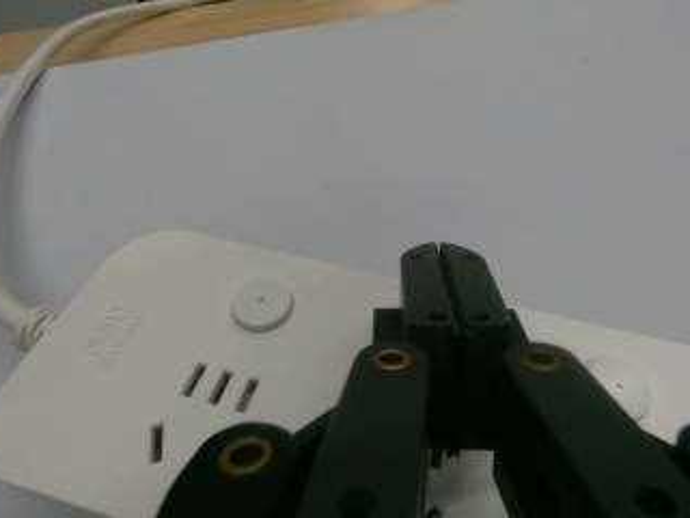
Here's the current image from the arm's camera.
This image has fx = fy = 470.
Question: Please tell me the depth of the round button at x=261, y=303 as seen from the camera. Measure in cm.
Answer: It's about 11.5 cm away.

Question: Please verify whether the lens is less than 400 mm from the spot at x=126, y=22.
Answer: yes

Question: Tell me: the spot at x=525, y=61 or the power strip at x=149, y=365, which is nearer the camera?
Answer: That's the power strip at x=149, y=365.

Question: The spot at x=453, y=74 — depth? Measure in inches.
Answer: 9.2 in, roughly.

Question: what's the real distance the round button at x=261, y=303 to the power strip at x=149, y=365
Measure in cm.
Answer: Approximately 2.8 cm.

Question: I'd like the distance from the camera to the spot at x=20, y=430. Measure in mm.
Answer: 101 mm.

